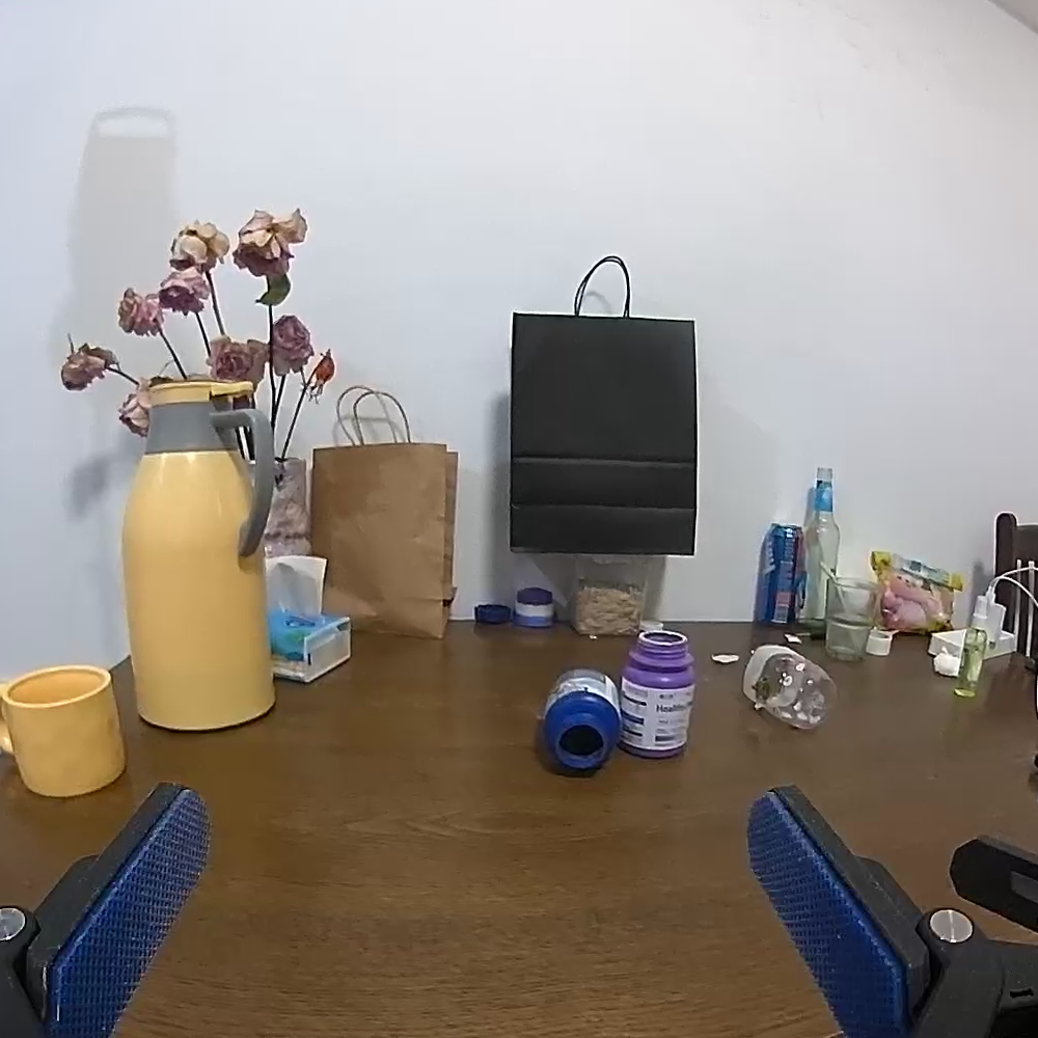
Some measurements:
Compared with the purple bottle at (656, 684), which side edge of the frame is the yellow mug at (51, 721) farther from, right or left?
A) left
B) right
B
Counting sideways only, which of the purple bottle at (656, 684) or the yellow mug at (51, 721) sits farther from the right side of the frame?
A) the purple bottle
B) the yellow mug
B
